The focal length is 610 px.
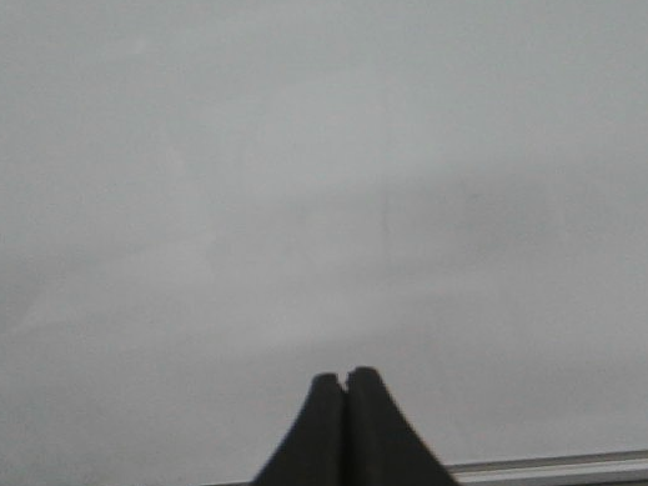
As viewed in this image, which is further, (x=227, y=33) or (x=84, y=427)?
(x=84, y=427)

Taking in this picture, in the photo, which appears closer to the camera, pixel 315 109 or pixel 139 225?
pixel 315 109

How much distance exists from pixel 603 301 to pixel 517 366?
0.150 ft

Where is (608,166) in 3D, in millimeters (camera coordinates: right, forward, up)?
(93, 197, 25)

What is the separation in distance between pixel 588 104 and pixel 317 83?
0.084m

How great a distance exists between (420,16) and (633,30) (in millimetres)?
61

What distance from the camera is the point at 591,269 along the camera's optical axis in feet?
0.725

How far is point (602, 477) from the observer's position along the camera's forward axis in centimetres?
27.9

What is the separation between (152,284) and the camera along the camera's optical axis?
0.814 feet

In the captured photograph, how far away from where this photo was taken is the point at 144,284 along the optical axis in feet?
0.815

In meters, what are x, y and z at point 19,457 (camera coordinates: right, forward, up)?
(-0.160, 0.331, -0.113)

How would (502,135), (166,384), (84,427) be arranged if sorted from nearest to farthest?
(502,135), (166,384), (84,427)

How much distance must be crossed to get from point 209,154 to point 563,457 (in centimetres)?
21.4

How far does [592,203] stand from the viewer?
205 millimetres

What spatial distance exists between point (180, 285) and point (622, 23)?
17.9 cm

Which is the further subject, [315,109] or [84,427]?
[84,427]

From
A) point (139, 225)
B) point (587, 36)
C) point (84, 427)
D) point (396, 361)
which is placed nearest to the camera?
point (587, 36)

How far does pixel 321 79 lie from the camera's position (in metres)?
0.192

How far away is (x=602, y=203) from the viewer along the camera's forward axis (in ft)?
0.672

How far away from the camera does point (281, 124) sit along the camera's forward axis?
0.202 metres

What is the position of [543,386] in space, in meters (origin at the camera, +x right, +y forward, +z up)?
(0.094, 0.258, -0.061)

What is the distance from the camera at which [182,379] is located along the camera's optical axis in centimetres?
28.0

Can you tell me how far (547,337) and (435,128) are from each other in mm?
103
